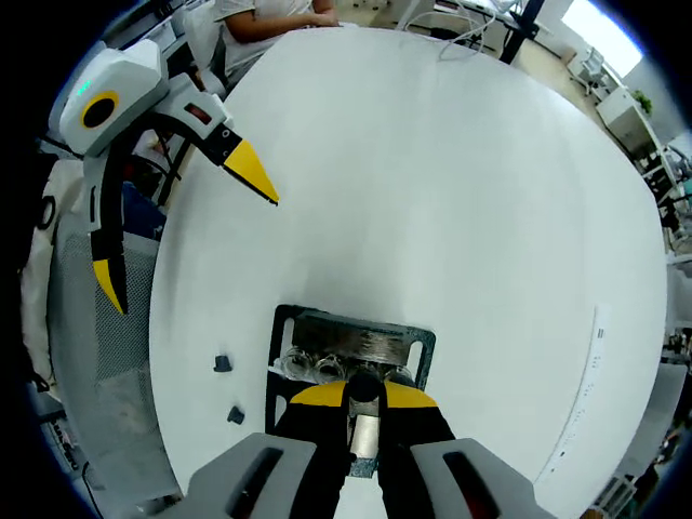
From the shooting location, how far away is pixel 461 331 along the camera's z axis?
188 mm

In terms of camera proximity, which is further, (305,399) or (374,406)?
(374,406)

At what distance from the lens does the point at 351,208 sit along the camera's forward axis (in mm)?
202

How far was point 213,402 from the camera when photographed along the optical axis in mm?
184

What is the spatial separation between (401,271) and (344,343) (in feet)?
0.27

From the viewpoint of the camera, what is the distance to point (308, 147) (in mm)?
211

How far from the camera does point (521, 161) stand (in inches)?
8.11

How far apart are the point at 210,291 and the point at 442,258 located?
8.93 inches

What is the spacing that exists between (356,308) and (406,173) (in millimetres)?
137

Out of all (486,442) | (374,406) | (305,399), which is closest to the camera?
(305,399)

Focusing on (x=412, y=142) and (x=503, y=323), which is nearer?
(x=503, y=323)

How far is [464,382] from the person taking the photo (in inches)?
7.18

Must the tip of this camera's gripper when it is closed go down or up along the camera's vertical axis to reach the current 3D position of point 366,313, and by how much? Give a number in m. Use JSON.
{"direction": "up", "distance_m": 0.029}

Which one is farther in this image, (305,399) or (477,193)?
(477,193)

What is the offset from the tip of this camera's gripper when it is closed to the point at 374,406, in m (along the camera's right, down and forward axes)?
(0.008, 0.031, 0.017)

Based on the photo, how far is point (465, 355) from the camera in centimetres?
18.5

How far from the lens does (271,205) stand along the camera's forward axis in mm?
204

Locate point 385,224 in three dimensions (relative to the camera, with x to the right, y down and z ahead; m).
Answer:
(0.025, -0.045, 0.200)

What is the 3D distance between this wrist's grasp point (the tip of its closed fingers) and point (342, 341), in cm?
3.1

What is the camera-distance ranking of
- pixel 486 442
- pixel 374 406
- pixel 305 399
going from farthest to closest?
pixel 486 442 → pixel 374 406 → pixel 305 399

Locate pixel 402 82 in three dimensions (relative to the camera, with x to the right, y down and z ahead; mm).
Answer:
(60, -255, 221)

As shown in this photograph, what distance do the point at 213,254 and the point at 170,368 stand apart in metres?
0.15

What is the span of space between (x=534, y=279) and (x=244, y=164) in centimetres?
27.9

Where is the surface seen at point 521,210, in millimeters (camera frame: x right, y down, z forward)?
(182, -71, 199)

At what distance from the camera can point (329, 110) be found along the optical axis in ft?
0.71

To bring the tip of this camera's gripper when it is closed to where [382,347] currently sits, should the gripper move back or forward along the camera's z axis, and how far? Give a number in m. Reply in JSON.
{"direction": "forward", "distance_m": 0.019}

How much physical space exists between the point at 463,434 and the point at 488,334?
0.11 metres
